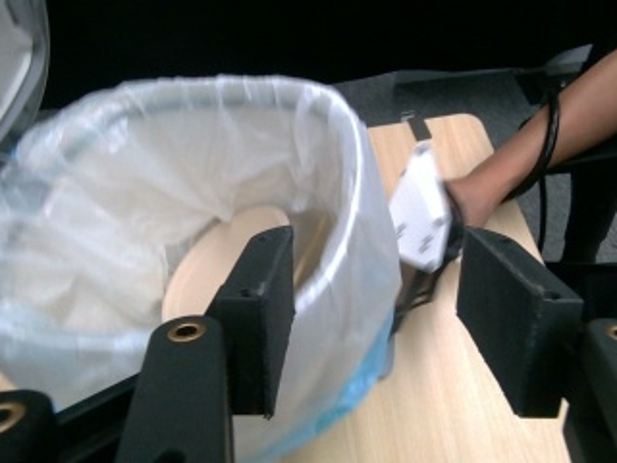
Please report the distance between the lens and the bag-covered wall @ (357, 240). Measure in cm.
I'd estimate 20.5 cm.
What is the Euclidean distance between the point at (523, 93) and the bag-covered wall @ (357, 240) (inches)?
It's about 61.5 in.
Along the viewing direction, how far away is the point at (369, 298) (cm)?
It's about 23.1 cm away.
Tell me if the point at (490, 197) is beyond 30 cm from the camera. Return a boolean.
true
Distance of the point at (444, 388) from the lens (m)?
Roughly 0.376 m.
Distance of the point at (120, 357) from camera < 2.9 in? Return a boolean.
false
